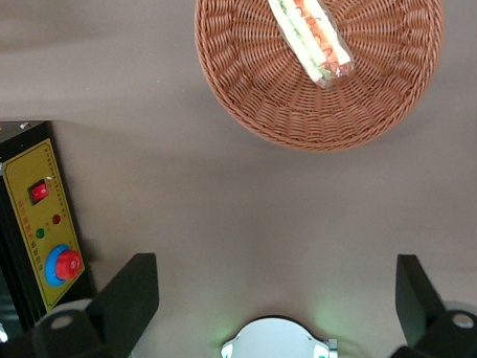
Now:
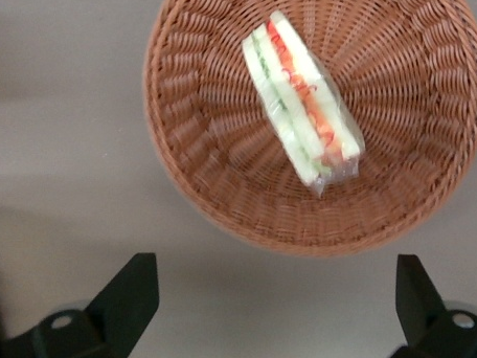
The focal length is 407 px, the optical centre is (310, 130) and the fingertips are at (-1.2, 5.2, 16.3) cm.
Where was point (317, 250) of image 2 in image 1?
[320, 145]
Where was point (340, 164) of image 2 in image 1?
[336, 69]
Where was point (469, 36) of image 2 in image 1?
out of view
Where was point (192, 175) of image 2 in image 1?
[228, 92]
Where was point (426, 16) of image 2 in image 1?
out of view
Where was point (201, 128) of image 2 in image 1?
[233, 57]
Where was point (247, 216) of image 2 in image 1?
[268, 123]
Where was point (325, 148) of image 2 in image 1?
[327, 58]
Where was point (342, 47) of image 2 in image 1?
out of view
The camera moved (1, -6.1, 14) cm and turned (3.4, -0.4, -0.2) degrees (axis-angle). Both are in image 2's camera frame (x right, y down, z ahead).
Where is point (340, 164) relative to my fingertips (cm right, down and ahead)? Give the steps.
In image 1: (336, 69)
Lens distortion: small
With the camera's turn undone = (336, 69) rotated by (-3.4, 0.4, 0.2) degrees = (339, 94)
Disparity in y = 94 - 164 = -70 px
Pixels from centre = 94 - 130 = -36 px
Depth = (focal length * move down - pixels from centre * move ahead) / disparity = (407 * (-6.1) - (-36) * 14) / (-70) = (-2482.7 - (-504)) / (-70) = -1978.7 / (-70) = 28.3 cm
Right of the camera = (x - centre x) * depth / focal length = (340 - 310) * 28.3 / 407 = 2.1 cm
Down from the camera = (y - centre y) * depth / focal length = (164 - 130) * 28.3 / 407 = 2.4 cm
Offset = (right, down, depth) - fingertips = (2.1, 2.4, 28.3) - (-1.2, 5.2, 16.3) = (3.3, -2.8, 12.0) cm
Would closing now pinch that exact spot? no
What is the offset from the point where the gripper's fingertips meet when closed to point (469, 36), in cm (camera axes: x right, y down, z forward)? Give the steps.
In image 1: out of view, so can't triangulate
Depth ≈ 32.1 cm
Right of the camera = (x - centre x) * depth / focal length = (469 - 310) * 32.1 / 407 = 12.5 cm
Down from the camera = (y - centre y) * depth / focal length = (36 - 130) * 32.1 / 407 = -7.4 cm
Offset = (right, down, depth) - fingertips = (12.5, -7.4, 32.1) - (-1.2, 5.2, 16.3) = (13.7, -12.6, 15.8) cm
Would closing now pinch that exact spot? no
